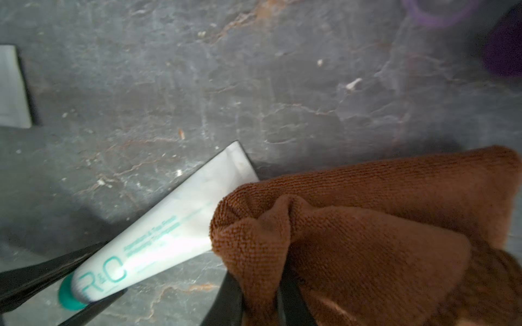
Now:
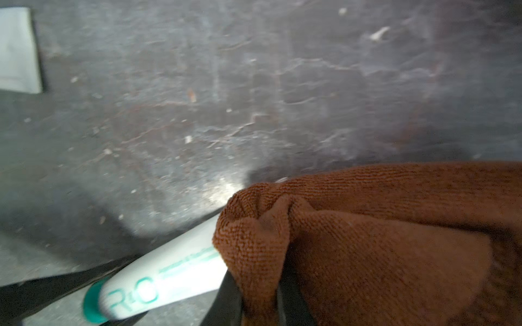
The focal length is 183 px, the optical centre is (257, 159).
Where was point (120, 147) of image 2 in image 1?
[113, 179]
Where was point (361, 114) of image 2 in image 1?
[338, 154]
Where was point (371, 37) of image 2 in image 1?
[346, 86]
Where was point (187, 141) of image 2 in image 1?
[178, 174]
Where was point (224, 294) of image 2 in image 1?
on the gripper
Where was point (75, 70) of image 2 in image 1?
[65, 106]
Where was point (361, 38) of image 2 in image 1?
[337, 87]
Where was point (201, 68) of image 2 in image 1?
[189, 108]
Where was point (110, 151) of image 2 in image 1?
[103, 182]
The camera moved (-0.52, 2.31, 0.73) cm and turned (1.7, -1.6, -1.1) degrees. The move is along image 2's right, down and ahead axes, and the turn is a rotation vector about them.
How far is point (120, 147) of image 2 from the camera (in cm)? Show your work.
Same point in image 1: (113, 179)
Lens distortion: small
Without the rotation = (113, 179) rotated by (-1.7, 1.6, 1.1) degrees = (120, 181)
Shift in y = 181 - 147 = 34 px
Pixels from centre = 181 - 159 = 22 px
Depth = (focal length * move down - pixels from centre * move ahead) / shift = (183 * 2.31 - 22 * 0.73) / 34 = (422.73 - 16.06) / 34 = 406.67 / 34 = 12.0 cm
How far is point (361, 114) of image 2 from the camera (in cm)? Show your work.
Same point in image 1: (338, 154)
Lens distortion: small
Without the rotation = (338, 154) rotated by (-1.7, 1.6, 1.1) degrees = (344, 161)
Shift in y = 161 - 114 = 47 px
Pixels from centre = 161 - 159 = 2 px
Depth = (focal length * move down - pixels from centre * move ahead) / shift = (183 * 2.31 - 2 * 0.73) / 47 = (422.73 - 1.46) / 47 = 421.27 / 47 = 9.0 cm
